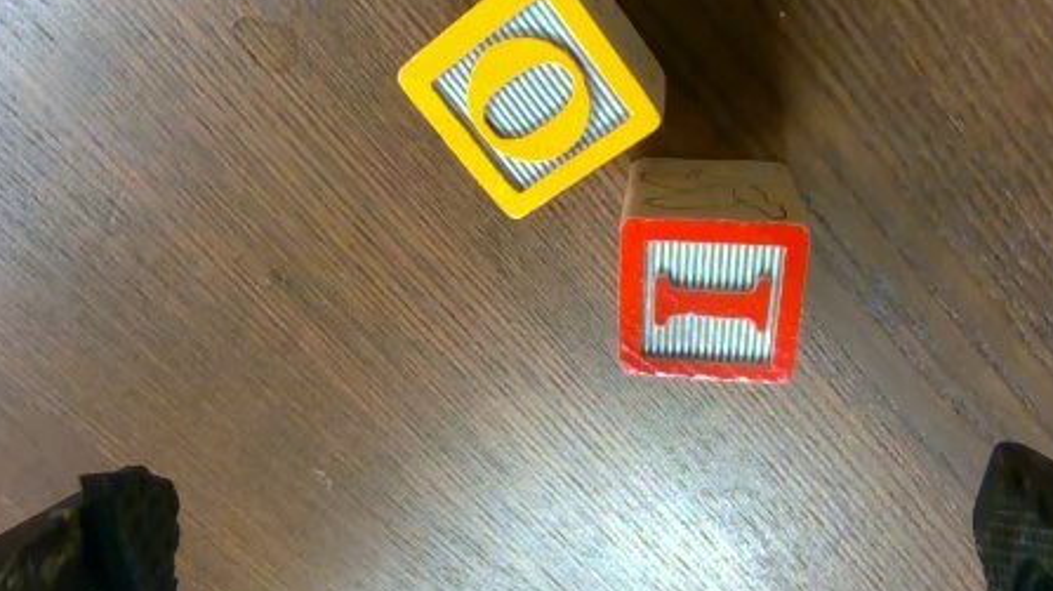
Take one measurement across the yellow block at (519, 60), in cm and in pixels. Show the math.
True span ≈ 3.0 cm
Endpoints: (478, 2), (595, 165)
Span in pixels = √((595 − 478)² + (165 − 2)²) = 201 px
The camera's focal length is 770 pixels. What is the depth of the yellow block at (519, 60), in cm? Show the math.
Distance from the camera = focal length × true span ÷ span in pixels = 770 × 3.0 ÷ 201 = 11.5 cm
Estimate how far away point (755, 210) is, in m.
0.12
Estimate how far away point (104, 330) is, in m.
0.19
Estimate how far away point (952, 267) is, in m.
0.15
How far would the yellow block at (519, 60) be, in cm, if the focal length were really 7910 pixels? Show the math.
Distance from the camera = focal length × true span ÷ span in pixels = 7910 × 3.0 ÷ 201 = 118.1 cm
